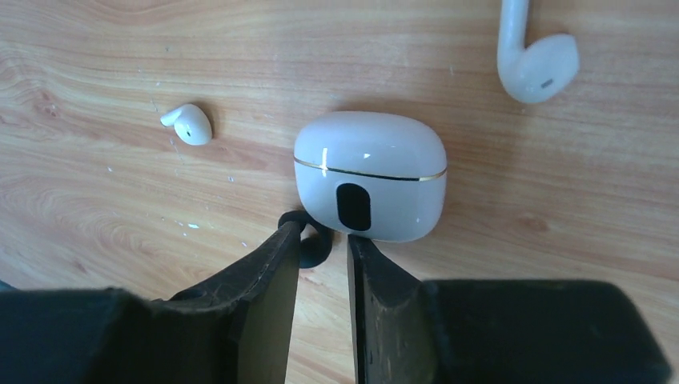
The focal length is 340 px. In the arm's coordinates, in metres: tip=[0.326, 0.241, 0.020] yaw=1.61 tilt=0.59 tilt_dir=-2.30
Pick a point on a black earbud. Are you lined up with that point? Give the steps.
Black earbud: pixel (317, 244)
Where the gripper would land: (324, 229)
Error right in the picture ≈ -0.003 m
Error up in the picture ≈ -0.009 m
Picture right, in the arm's axes = (cos(yaw), sin(yaw)) = (cos(1.61), sin(1.61)) = (-0.039, 0.999)
Picture up, in the arm's axes = (-sin(yaw), cos(yaw)) = (-0.999, -0.039)
Move = error right · picture right + error up · picture up = -0.003 · (-0.039, 0.999) + (-0.009) · (-0.999, -0.039) = (0.009, -0.003) m
Target = tip + move = (0.326, 0.241) + (0.009, -0.003) = (0.335, 0.238) m
Distance to move = √(0.009² + (-0.003)²) = 0.009 m
Lined up (within 0.02 m)? 0.009 < 0.02, so yes
